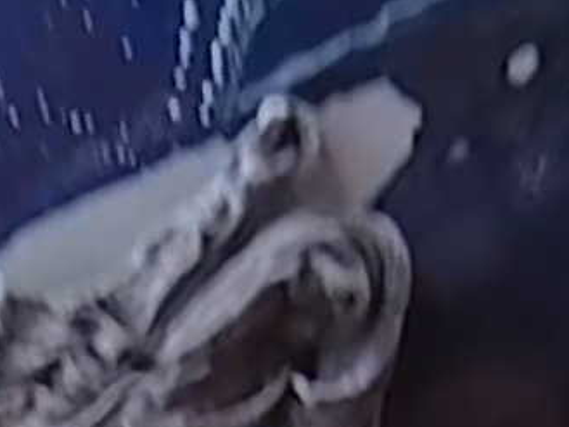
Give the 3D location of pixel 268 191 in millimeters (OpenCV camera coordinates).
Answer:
(-7, -9, 575)

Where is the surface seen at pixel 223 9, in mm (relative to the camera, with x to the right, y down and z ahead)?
(-27, -90, 600)

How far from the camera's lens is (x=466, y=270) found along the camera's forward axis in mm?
609

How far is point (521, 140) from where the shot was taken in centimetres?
59.3

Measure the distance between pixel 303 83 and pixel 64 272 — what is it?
13.1 cm

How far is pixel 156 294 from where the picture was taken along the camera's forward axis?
0.56 metres

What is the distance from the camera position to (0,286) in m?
0.57

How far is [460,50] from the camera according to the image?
0.60m

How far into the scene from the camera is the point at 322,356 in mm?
564

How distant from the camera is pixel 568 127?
0.59 meters

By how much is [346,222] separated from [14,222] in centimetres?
14.4

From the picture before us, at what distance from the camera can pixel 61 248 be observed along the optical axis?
0.58m

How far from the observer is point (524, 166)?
59.1 centimetres

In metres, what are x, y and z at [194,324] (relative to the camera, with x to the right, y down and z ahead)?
(-0.037, 0.046, 0.552)
